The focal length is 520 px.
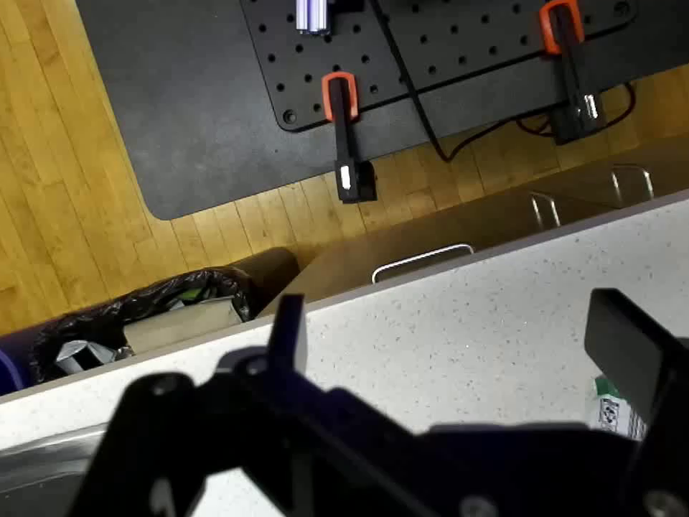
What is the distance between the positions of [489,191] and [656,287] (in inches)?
33.43

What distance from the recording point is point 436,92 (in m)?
0.443

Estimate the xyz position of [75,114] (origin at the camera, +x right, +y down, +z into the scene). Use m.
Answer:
(-0.675, -0.362, 1.317)

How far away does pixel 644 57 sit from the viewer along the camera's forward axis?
1.378 feet

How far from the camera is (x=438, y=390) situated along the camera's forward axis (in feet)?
1.359

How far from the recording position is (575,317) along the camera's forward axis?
391mm

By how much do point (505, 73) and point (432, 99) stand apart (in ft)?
0.207

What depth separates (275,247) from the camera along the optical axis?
4.305 feet

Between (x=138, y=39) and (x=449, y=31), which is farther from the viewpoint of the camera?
(x=138, y=39)

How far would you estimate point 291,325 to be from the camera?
13.4 centimetres

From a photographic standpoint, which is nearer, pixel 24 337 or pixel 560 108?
pixel 560 108

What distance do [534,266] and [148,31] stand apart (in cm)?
38.0

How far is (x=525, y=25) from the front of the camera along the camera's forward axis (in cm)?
41.7

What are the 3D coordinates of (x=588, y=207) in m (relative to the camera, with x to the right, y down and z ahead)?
(0.298, -0.062, 0.638)

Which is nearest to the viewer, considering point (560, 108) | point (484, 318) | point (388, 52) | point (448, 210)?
point (484, 318)

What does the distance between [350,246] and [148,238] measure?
594 mm

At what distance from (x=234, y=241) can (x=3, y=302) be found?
2.239 feet

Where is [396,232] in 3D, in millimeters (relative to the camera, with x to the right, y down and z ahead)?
(107, -54, 1077)

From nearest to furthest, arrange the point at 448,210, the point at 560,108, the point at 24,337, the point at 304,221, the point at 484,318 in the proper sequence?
the point at 484,318 < the point at 560,108 < the point at 24,337 < the point at 448,210 < the point at 304,221

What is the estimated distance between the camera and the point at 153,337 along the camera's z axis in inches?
34.78

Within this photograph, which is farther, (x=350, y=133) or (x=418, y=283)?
(x=350, y=133)

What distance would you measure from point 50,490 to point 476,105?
510 millimetres

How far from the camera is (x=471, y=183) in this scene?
3.964ft
